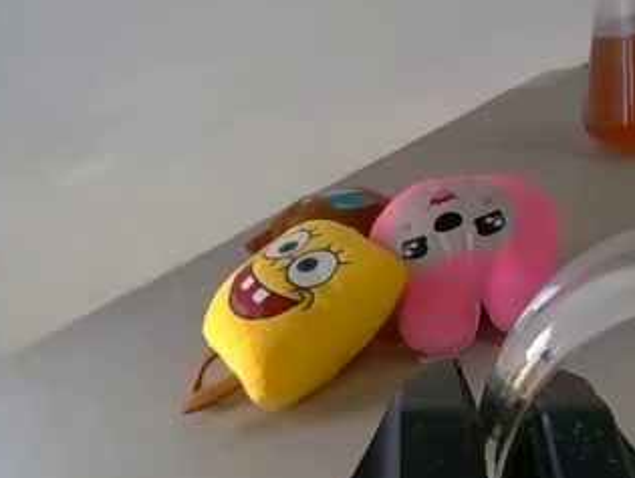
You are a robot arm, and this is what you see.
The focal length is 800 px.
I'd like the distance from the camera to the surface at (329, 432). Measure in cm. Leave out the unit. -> 32.5
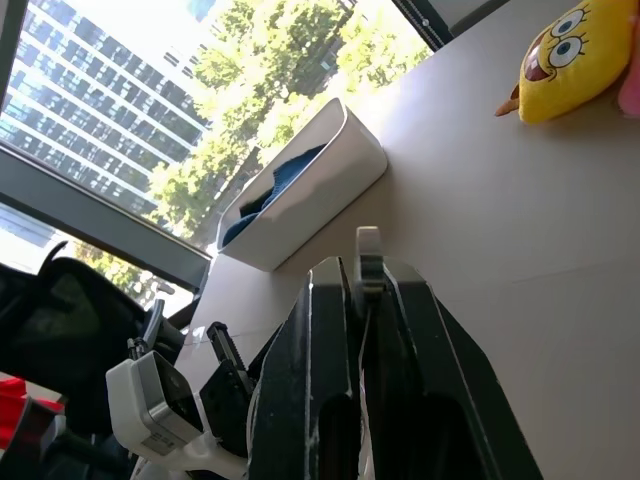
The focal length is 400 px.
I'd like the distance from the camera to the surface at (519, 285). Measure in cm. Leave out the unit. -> 29.0
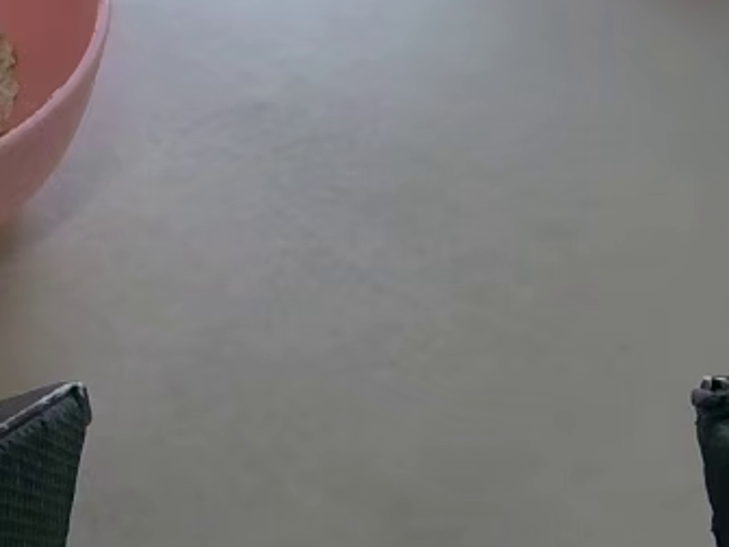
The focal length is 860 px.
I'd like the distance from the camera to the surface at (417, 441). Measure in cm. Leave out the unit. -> 21.2
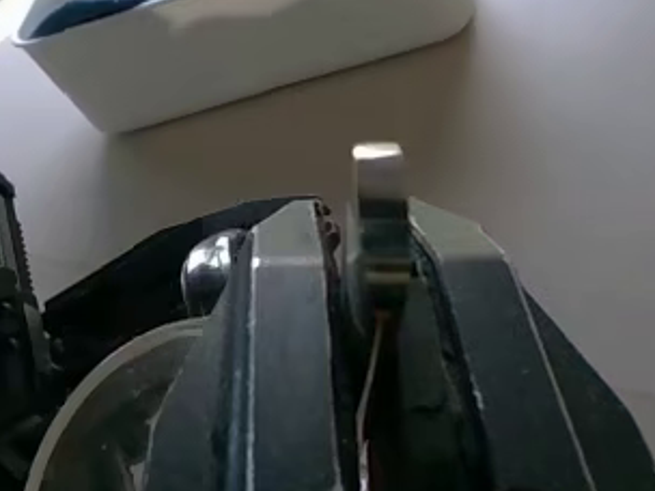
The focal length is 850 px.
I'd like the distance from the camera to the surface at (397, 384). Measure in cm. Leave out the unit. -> 6.8
